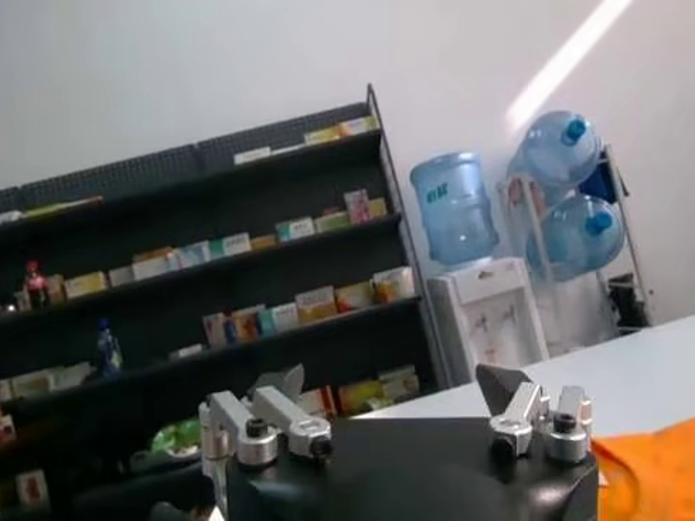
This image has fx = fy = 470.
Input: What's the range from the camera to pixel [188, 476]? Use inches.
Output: That's 63.4 in.
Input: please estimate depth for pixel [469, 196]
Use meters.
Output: 1.635 m.
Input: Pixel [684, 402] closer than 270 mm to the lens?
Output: no
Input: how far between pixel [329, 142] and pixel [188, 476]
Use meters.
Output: I get 1.255 m.
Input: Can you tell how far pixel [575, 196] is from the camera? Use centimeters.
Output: Pixel [575, 196] sits about 172.6 cm away.
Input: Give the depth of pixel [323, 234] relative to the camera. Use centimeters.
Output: Close to 170.8 cm.
